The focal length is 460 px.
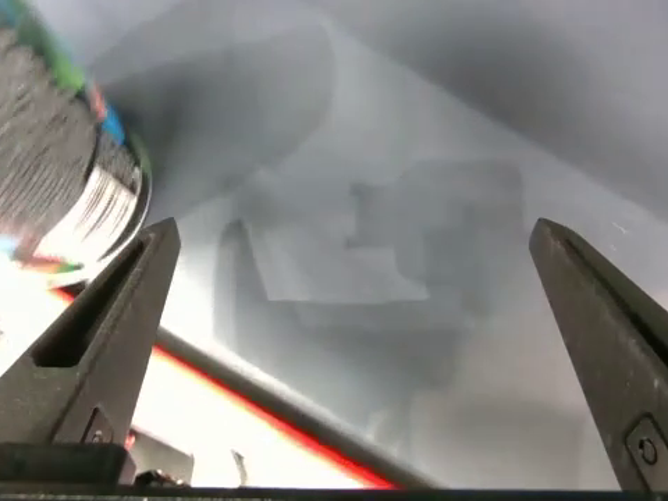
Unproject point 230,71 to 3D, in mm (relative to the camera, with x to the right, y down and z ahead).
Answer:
(-41, -72, 182)

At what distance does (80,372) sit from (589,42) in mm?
233

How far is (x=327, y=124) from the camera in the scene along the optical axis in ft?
0.597

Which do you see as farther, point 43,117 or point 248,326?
point 248,326

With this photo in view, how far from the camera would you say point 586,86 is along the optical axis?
0.203m

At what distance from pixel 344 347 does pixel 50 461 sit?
115 millimetres

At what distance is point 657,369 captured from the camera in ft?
0.265

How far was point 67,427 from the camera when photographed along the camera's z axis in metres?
0.068

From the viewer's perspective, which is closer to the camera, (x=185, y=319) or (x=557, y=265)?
(x=557, y=265)

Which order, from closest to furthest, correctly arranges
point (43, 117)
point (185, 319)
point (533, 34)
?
1. point (43, 117)
2. point (185, 319)
3. point (533, 34)

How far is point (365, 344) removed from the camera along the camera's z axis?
16.9 centimetres

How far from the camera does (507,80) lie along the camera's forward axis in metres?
0.198

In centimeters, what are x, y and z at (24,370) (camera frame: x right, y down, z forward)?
(-5.1, 2.0, 7.4)

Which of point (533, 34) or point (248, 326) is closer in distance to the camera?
point (248, 326)

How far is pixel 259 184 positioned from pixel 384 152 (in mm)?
51

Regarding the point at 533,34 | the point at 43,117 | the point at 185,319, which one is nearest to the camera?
the point at 43,117

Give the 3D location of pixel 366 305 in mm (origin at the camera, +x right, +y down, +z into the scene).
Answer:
(12, 20, 172)

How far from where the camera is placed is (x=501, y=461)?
6.64 inches

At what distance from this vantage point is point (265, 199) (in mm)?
173

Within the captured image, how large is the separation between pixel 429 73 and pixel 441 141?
0.030 meters

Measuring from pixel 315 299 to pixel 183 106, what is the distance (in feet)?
0.299

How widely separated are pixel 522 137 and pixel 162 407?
0.587 feet

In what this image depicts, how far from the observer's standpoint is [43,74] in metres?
0.103
